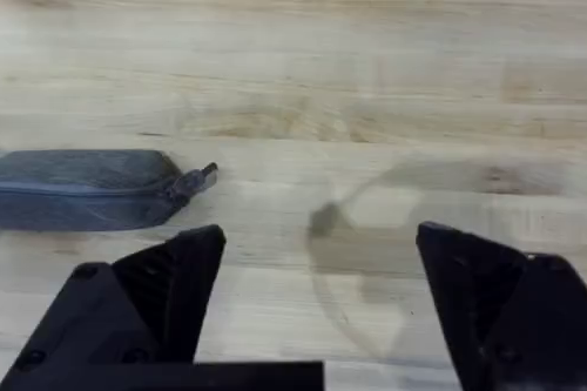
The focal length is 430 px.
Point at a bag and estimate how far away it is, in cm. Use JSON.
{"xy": [60, 189], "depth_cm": 36.8}
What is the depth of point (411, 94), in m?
0.434
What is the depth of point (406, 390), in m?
0.433
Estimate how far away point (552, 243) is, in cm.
42.1
